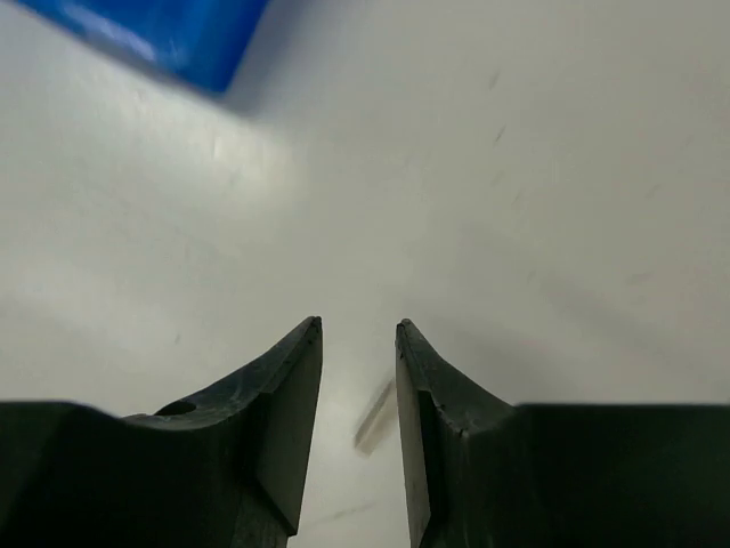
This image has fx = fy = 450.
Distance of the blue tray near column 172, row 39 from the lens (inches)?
That's 9.2in.
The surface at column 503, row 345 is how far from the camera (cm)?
32.9cm from the camera.
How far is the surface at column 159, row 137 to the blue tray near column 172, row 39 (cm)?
They're about 7.9cm apart.
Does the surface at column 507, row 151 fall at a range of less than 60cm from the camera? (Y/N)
Y
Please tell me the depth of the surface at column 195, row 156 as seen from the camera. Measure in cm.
The surface at column 195, row 156 sits about 29.7cm away.
